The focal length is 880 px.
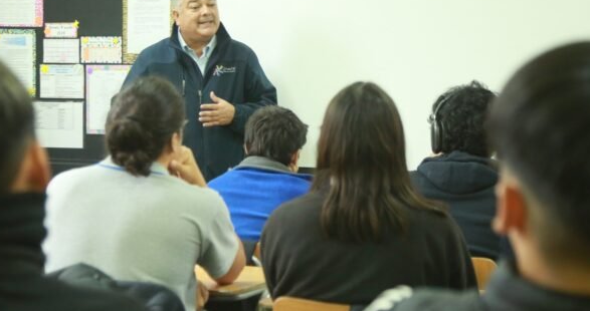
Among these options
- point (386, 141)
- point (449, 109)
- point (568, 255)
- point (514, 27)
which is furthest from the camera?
point (514, 27)

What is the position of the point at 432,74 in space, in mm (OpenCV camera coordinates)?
(729, -429, 4701)

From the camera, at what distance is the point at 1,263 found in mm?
1102

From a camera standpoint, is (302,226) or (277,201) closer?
(302,226)

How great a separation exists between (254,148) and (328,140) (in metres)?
1.24

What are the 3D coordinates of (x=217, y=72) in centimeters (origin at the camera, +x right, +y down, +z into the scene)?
(-42, -45, 474)

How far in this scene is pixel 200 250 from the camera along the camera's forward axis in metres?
2.42

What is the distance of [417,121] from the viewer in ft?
15.5

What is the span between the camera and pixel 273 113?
359 centimetres

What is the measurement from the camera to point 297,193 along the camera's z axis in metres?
3.31

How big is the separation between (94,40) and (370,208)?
343 centimetres

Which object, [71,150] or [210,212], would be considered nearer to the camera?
[210,212]

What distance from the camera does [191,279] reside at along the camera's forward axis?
8.15 ft

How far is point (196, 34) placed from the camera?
184 inches

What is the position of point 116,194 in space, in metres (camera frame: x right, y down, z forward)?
(-0.47, 0.10, 2.32)

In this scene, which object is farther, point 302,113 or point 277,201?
point 302,113

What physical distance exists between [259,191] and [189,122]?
1.57m

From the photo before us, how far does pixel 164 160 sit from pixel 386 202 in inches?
25.0

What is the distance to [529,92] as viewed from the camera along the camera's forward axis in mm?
925

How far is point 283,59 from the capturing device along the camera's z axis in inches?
194

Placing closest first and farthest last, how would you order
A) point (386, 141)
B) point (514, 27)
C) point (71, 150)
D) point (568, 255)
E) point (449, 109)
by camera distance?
point (568, 255) < point (386, 141) < point (449, 109) < point (514, 27) < point (71, 150)

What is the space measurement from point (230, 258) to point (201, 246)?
121mm

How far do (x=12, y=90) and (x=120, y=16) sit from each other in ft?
13.8
